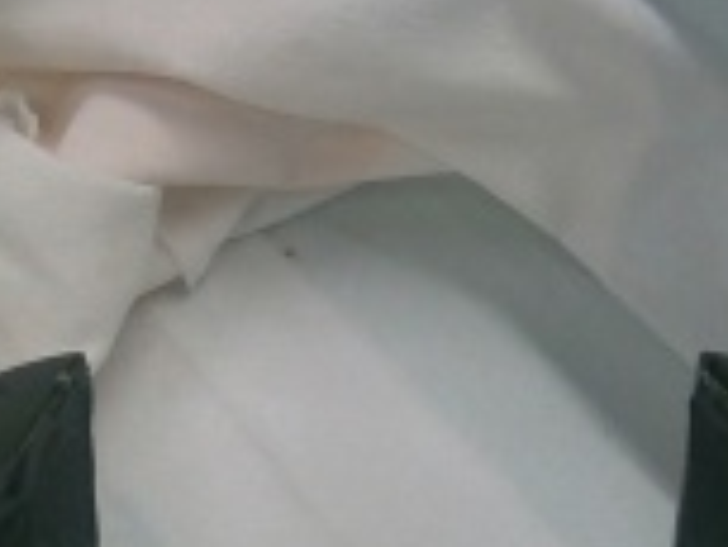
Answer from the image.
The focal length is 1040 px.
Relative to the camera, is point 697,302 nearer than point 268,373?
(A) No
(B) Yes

(B)

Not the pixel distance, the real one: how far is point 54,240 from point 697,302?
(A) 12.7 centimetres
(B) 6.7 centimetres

(A)

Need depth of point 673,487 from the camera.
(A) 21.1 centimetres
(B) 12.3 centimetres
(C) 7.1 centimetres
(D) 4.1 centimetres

(A)

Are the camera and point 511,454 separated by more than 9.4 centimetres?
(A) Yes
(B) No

(A)

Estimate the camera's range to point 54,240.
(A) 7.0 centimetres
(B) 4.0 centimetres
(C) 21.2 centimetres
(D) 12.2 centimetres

(C)

